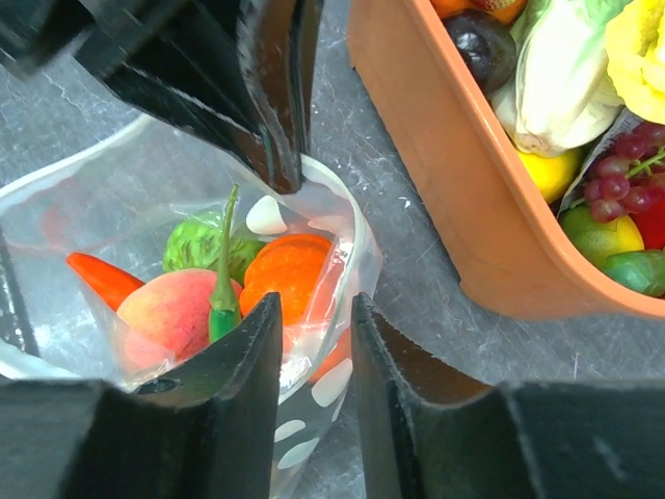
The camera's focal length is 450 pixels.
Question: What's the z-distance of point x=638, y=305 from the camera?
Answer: 9.2 inches.

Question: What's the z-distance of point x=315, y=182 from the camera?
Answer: 6.9 inches.

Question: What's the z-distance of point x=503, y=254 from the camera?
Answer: 11.8 inches.

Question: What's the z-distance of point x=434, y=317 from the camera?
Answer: 15.5 inches.

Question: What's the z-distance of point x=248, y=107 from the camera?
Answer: 5.6 inches.

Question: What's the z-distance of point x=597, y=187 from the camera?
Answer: 12.9 inches.

